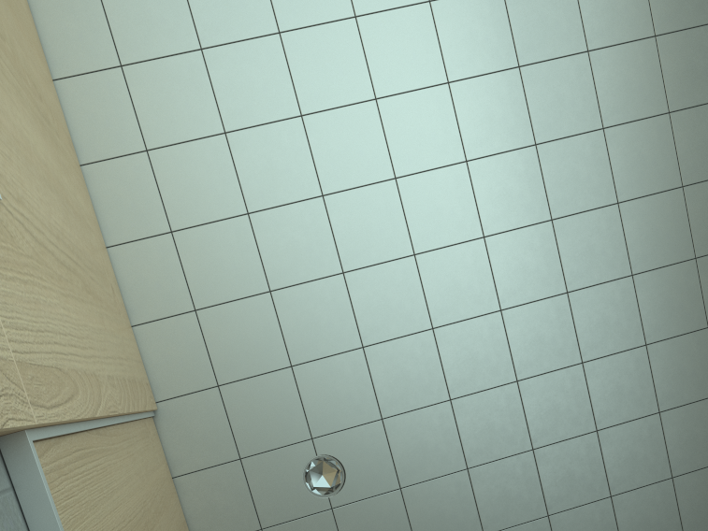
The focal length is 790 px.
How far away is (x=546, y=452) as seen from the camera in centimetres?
357

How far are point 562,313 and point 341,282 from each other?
3.32 ft

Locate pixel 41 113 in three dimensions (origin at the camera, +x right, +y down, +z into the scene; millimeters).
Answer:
(-988, -450, 2834)

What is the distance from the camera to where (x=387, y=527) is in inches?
134

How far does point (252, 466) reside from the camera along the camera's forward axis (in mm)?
3379

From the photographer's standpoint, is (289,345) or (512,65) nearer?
(289,345)

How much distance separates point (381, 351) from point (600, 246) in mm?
1115

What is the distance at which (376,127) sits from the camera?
3.68 m

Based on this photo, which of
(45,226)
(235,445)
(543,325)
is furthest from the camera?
(543,325)

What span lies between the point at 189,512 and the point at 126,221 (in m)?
1.22

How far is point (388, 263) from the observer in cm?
360

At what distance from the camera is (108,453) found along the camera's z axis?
2081mm

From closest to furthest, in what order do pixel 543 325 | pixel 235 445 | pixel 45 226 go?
pixel 45 226
pixel 235 445
pixel 543 325

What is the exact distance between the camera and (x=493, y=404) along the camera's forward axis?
3569 mm

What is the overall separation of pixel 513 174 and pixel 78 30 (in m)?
1.84

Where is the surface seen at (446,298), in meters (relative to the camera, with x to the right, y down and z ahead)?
(0.41, 0.14, 3.61)

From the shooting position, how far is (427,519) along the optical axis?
136 inches

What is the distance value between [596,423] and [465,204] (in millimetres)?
1148

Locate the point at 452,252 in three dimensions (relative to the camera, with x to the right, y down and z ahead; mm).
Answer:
(430, -49, 3646)

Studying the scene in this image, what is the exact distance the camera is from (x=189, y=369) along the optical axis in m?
3.41

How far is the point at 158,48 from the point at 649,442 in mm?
2700

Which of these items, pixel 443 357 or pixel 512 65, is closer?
pixel 443 357

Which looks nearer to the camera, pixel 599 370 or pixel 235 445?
pixel 235 445
